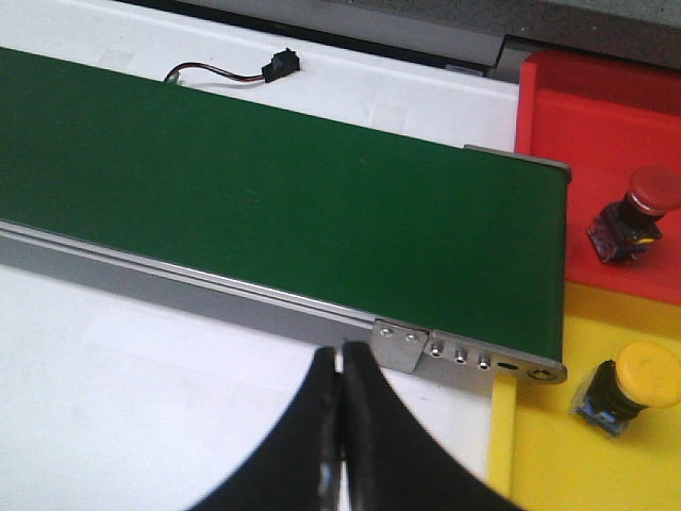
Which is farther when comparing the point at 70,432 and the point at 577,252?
the point at 577,252

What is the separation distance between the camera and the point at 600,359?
37.5 centimetres

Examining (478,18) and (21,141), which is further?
(478,18)

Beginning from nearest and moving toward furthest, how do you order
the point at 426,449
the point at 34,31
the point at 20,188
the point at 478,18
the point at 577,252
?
1. the point at 426,449
2. the point at 20,188
3. the point at 577,252
4. the point at 478,18
5. the point at 34,31

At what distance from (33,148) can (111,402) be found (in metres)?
0.185

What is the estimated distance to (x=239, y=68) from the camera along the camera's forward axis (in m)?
0.527

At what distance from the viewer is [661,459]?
13.38 inches

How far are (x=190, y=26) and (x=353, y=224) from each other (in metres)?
0.346

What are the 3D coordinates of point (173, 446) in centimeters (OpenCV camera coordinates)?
(-10.3, 12.9, 33.5)

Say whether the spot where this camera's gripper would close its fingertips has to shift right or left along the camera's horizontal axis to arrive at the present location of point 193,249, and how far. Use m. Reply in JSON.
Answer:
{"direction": "left", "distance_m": 0.094}

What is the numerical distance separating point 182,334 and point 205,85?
0.257 meters

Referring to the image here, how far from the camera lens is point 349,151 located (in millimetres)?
382

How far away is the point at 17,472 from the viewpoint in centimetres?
32.3

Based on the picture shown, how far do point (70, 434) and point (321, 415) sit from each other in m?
0.317

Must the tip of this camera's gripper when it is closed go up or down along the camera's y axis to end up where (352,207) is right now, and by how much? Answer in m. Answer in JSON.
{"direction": "up", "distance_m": 0.057}

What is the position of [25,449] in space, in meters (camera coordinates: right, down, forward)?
(-0.195, 0.129, 0.330)

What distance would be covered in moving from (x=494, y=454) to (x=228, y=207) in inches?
8.97

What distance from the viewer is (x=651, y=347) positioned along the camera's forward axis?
303mm

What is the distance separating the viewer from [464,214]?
356 millimetres

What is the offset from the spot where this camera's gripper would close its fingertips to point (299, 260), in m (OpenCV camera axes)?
(-0.027, -0.021, 0.215)

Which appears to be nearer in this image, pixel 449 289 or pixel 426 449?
pixel 426 449

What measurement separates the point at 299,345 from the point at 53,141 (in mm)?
228

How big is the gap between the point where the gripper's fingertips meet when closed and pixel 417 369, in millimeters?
264

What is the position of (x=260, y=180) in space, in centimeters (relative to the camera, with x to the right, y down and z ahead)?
(-5.4, -4.4, 36.5)

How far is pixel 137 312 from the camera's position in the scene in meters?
0.384

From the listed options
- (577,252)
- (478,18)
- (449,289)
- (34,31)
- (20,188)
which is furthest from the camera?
(34,31)

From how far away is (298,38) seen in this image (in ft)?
1.853
